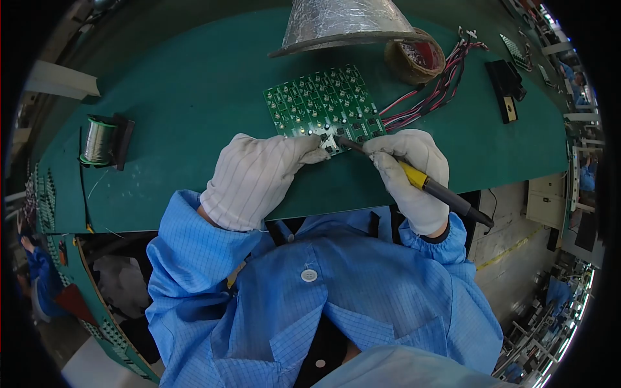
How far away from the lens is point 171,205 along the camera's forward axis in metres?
0.186

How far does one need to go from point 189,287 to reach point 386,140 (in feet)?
0.878

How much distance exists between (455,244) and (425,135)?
0.544ft

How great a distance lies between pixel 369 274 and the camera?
0.767 feet

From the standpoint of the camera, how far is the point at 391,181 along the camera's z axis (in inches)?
6.73

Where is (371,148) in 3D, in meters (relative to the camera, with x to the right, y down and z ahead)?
(0.062, -0.046, 0.181)

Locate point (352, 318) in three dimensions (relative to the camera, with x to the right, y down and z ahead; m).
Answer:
(0.046, 0.125, 0.172)

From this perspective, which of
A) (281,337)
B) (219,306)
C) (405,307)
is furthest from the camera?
(219,306)

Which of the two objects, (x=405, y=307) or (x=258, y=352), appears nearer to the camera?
(x=258, y=352)

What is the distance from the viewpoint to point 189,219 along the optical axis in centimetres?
17.5

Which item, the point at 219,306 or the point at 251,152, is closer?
the point at 251,152

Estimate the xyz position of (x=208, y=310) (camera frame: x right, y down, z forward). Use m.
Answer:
(-0.133, 0.154, 0.209)

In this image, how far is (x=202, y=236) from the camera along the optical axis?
0.177m

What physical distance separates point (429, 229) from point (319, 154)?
6.15 inches

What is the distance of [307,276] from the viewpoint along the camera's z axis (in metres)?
0.234

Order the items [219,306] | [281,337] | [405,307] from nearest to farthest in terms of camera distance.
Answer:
[281,337]
[405,307]
[219,306]

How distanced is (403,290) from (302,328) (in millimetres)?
129

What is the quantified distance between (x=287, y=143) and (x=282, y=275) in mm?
163

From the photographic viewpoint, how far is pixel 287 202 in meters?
0.289

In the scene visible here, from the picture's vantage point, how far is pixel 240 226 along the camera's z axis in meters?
0.198

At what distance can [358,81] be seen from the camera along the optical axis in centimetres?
23.9

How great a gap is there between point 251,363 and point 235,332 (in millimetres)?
42
